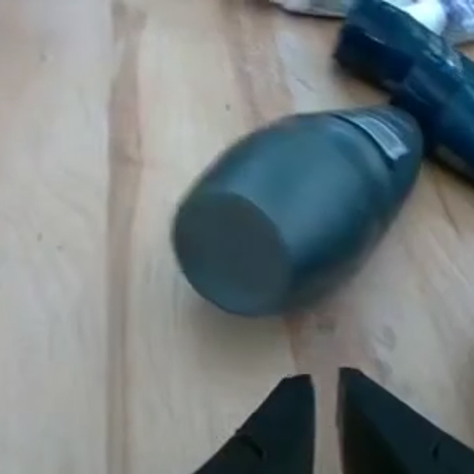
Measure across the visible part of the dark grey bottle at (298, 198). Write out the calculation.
True span ≈ 4.2 cm
Endpoints: (240, 140), (360, 260)
Apparent span = √((360 − 240)² + (260 − 140)²) = 170 px
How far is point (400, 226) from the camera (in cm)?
18.3
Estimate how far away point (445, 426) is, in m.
0.141
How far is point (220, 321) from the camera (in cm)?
14.2
